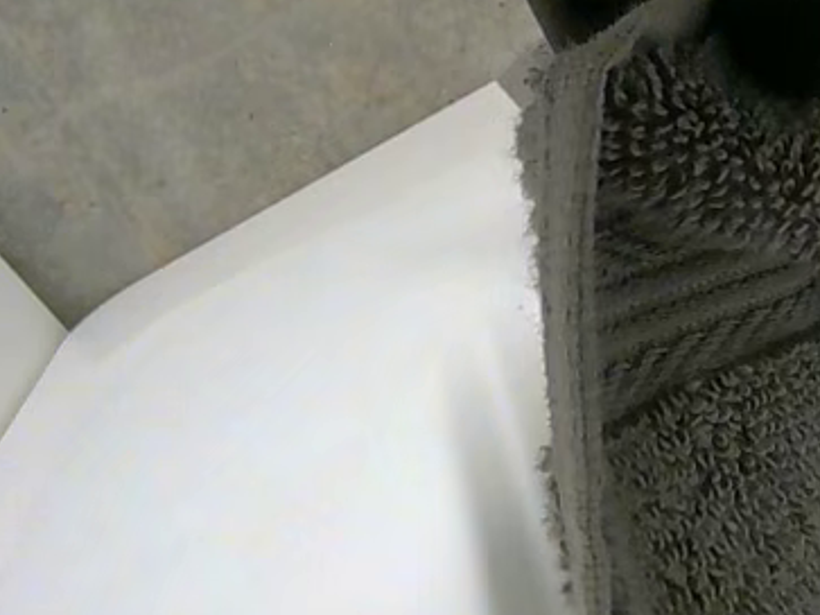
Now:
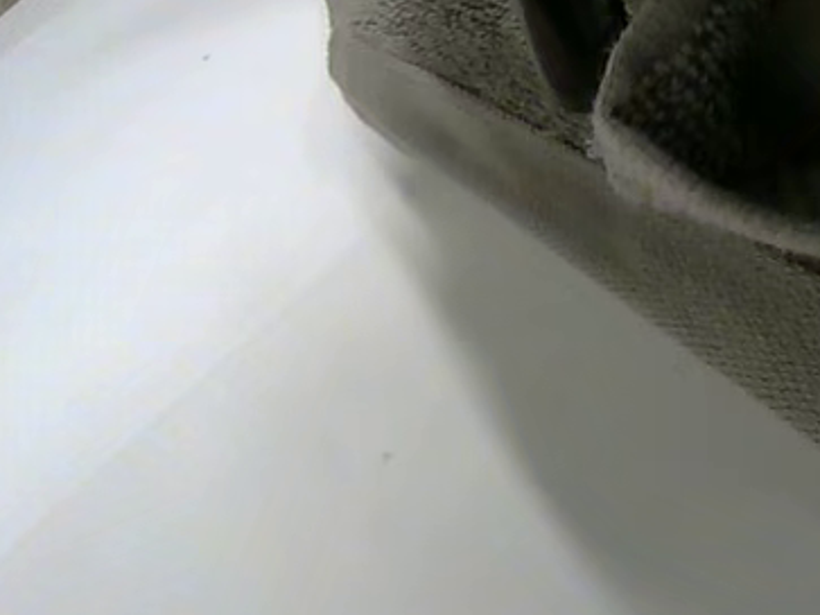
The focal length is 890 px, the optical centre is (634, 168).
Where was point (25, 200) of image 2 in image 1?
[348, 399]
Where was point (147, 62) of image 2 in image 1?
[467, 292]
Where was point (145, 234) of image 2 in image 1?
[453, 476]
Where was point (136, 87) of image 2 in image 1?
[454, 314]
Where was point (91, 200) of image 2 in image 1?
[406, 421]
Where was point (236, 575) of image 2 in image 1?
out of view
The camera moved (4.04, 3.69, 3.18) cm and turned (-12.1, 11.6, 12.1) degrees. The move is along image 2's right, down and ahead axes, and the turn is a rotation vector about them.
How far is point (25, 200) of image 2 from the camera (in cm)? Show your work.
Match in image 1: (348, 399)
Lens distortion: small
Corrected for the turn = (348, 399) rotated by (12.1, -11.6, -12.1) degrees = (189, 294)
Shift in x = 189 − 25 = 164 px
Pixels from centre = 189 − 634 = -445 px
Depth = (focal length × move right − pixels from centre × move ahead) / shift = (890 × 4.04 − (-445) × 3.18) / 164 = (3595.6 − (-1415.1)) / 164 = 5010.7 / 164 = 30.6 cm
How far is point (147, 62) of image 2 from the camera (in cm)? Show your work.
Match in image 1: (467, 292)
Lens distortion: small
Corrected for the turn = (467, 292) rotated by (12.1, -11.6, -12.1) degrees = (286, 159)
Shift in x = 286 − 147 = 139 px
Pixels from centre = 286 − 634 = -348 px
Depth = (focal length × move right − pixels from centre × move ahead) / shift = (890 × 4.04 − (-348) × 3.18) / 139 = (3595.6 − (-1106.64)) / 139 = 4702.24 / 139 = 33.8 cm
